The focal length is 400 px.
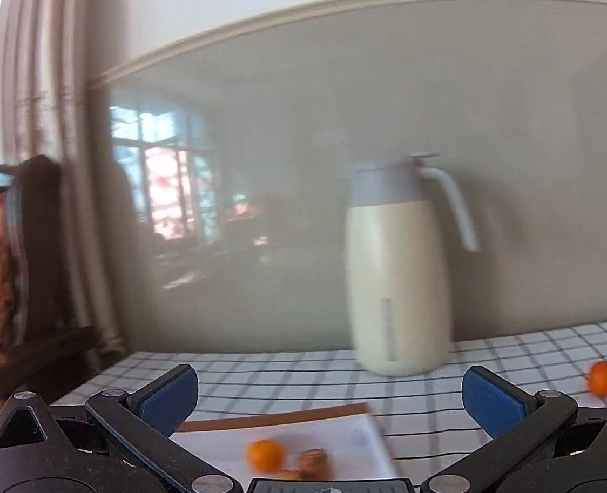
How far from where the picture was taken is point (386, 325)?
0.481m

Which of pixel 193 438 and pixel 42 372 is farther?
pixel 42 372

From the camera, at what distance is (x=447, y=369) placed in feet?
1.590

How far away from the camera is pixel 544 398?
0.280 ft

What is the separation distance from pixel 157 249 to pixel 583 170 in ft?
2.483

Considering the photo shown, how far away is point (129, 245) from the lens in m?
0.747

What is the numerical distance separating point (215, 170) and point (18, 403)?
636 millimetres

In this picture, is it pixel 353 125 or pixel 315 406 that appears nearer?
pixel 315 406

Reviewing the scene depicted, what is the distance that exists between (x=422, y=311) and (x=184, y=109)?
1.749 ft

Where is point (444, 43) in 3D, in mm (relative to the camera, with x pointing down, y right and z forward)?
(-330, 220, 564)

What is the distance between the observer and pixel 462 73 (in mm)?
563

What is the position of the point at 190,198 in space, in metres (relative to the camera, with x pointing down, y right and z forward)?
(-0.086, -0.201, 0.701)

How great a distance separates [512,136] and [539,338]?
0.311 metres

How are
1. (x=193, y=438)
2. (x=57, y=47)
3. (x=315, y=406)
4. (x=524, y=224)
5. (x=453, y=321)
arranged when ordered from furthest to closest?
(x=57, y=47) → (x=453, y=321) → (x=524, y=224) → (x=315, y=406) → (x=193, y=438)

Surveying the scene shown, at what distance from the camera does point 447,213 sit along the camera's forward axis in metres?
0.592

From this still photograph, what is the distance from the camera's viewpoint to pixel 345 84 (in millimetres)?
613

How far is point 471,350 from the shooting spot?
52.7 centimetres

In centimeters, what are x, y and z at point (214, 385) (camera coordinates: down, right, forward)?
(19.3, -12.8, 53.6)

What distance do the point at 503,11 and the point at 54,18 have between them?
0.900 m

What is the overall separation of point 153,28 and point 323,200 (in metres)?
0.518

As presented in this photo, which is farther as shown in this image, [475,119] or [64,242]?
[64,242]

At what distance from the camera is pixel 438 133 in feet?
1.914

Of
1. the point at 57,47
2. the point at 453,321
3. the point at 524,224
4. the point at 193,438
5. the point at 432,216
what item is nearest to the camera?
the point at 193,438
